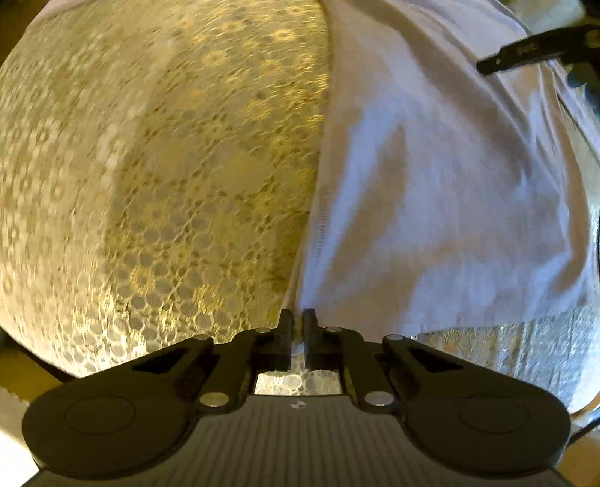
Prompt: In this picture, how far from the camera is the surface at (328, 214)?
Response: 148 millimetres

